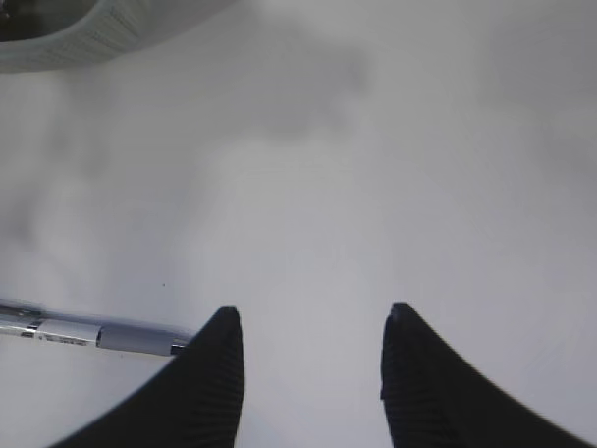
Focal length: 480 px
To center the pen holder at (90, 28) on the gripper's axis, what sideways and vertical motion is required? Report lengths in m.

0.080 metres left, 0.062 metres up

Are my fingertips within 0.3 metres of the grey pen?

Yes

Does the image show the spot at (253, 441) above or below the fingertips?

Below

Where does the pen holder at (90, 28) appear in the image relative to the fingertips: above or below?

Above

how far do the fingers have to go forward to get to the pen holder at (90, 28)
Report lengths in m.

Around 0.095 metres

